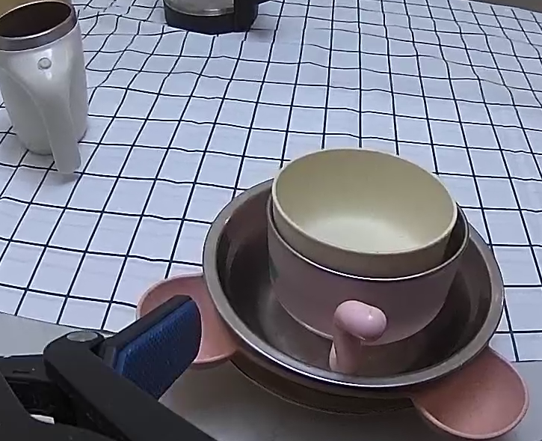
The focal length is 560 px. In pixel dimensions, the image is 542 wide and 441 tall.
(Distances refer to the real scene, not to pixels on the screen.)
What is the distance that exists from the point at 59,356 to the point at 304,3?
787 millimetres

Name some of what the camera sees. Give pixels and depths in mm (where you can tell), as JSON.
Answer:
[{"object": "pink cup", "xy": [359, 289], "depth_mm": 292}, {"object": "cream bowl", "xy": [366, 221], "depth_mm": 338}, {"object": "table", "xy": [209, 424]}, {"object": "white tablecloth", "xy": [463, 117], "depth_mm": 595}, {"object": "stainless steel bowl", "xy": [232, 266], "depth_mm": 359}, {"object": "white steel-lined mug", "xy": [40, 79], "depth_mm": 443}]

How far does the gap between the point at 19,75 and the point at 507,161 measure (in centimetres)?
48.2

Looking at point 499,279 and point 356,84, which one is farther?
point 356,84

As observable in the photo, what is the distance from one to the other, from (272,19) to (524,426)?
24.28 inches

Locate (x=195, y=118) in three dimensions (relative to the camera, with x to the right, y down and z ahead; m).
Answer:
(-0.081, -0.105, 0.579)

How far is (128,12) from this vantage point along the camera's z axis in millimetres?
760

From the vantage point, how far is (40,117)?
48.0 centimetres

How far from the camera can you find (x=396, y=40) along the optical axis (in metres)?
0.72

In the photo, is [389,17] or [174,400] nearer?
[174,400]

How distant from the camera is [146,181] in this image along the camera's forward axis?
50.8 cm

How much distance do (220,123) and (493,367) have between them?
0.37 meters

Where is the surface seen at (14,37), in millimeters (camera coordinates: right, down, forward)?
(-254, -165, 479)

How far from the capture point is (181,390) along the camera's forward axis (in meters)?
0.36

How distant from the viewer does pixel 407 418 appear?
34.7 cm

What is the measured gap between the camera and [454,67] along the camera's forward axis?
674 millimetres

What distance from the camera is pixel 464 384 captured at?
33.6 centimetres

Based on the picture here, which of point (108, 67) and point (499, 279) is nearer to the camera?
point (499, 279)
